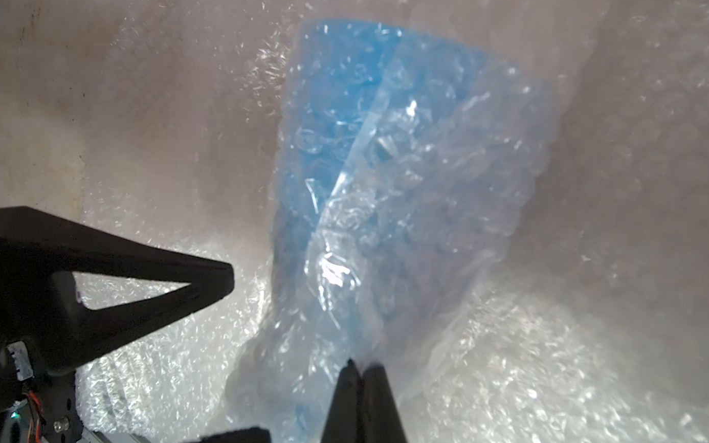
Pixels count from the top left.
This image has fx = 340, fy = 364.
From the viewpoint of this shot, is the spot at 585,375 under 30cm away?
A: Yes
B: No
A
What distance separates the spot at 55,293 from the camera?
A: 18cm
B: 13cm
B
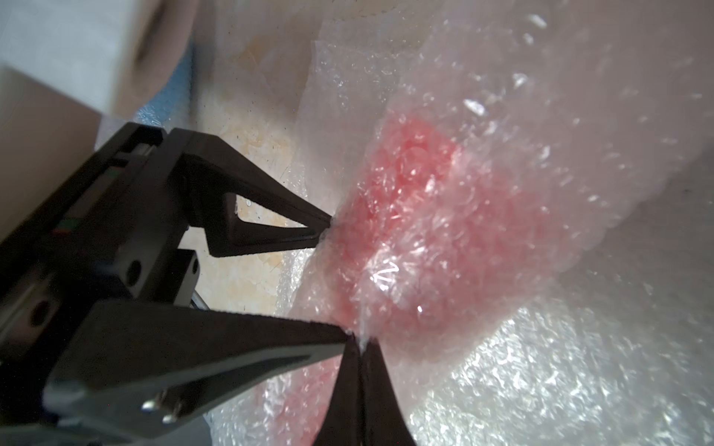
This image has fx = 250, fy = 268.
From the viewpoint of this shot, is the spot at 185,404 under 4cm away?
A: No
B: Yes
A
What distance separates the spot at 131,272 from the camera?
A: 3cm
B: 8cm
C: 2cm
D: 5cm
B
